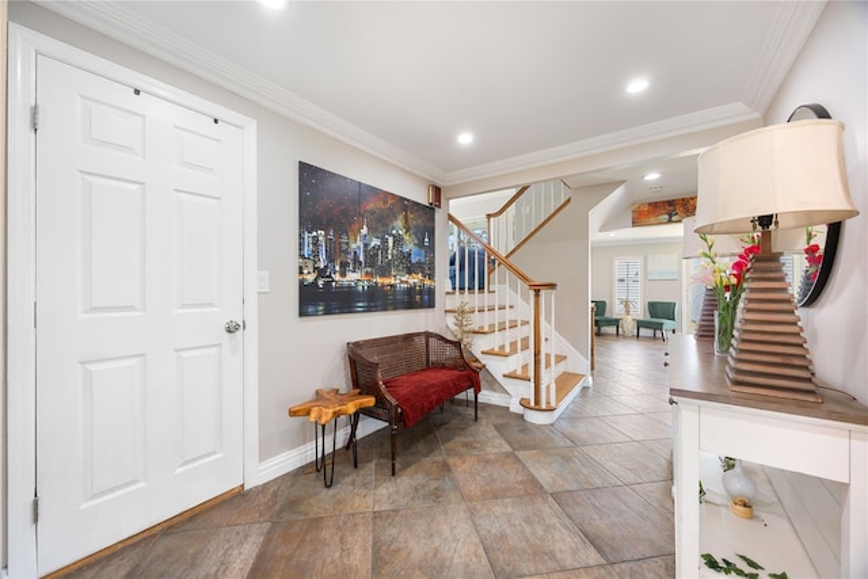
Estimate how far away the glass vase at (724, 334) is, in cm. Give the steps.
Edge pixels: (724, 311), (723, 354)
Physical span ≈ 22.2 cm
Span in the image = √((724 − 723)² + (354 − 311)²) = 43 px
Focal length ≈ 320 px
Distance = focal length × physical span ÷ span in the image = 320 × 22.2 ÷ 43 = 165.2 cm
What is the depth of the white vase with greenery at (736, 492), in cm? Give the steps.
Edge pixels: (729, 459), (749, 519)
Physical span ≈ 27.3 cm
Span in the image = √((749 − 729)² + (519 − 459)²) = 63 px
Distance = focal length × physical span ÷ span in the image = 320 × 27.3 ÷ 63 = 138.7 cm
